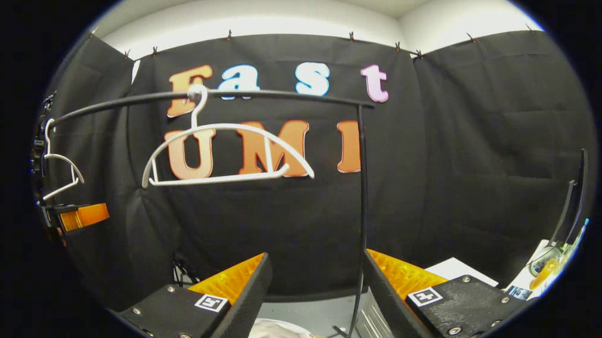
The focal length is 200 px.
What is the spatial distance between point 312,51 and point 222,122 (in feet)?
2.504

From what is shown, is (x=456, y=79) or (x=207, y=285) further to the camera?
(x=456, y=79)

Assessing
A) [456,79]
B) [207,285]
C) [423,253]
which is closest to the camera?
[207,285]

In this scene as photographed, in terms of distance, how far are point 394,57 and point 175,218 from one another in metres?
2.046

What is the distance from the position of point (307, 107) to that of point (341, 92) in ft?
0.801

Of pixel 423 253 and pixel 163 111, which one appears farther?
pixel 423 253

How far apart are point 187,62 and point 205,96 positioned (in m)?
1.068

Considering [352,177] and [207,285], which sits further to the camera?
[352,177]

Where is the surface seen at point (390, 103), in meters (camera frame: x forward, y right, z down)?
(1.095, 0.595, -0.498)

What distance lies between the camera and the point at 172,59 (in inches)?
34.34

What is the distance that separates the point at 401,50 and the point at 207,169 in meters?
1.721

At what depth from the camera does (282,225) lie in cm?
107.2

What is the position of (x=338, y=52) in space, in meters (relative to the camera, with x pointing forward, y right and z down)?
(1.029, 0.243, -0.886)

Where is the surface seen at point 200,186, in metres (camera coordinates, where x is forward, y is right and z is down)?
(0.971, -0.577, 0.118)

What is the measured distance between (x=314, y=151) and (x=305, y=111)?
0.256 m

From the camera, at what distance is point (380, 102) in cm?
108.4

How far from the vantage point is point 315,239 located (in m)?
1.116

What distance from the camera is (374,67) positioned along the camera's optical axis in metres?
1.058

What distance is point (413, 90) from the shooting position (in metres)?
1.117

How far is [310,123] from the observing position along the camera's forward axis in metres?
1.015

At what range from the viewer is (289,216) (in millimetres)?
1069

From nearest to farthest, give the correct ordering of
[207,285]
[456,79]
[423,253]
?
1. [207,285]
2. [456,79]
3. [423,253]

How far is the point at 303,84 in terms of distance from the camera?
99.8 cm
